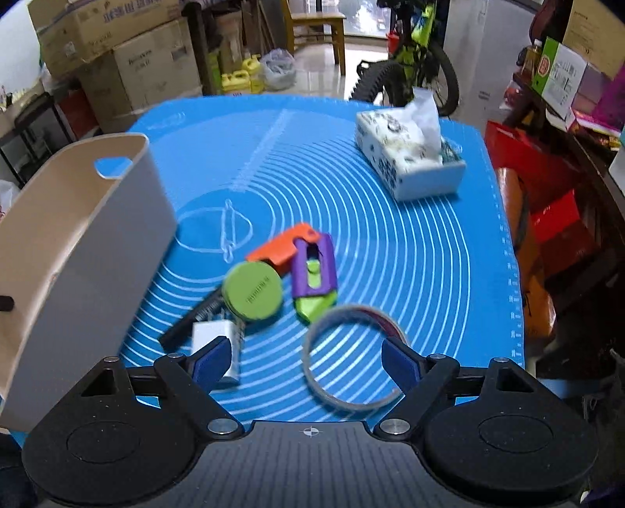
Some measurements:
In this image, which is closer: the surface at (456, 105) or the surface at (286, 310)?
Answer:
the surface at (286, 310)
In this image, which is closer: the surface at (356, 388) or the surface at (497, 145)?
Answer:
the surface at (356, 388)
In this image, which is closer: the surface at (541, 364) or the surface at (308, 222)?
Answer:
the surface at (308, 222)
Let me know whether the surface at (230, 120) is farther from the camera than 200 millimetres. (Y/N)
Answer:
Y
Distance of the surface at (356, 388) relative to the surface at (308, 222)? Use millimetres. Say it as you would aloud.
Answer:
one hundred seventy-six millimetres
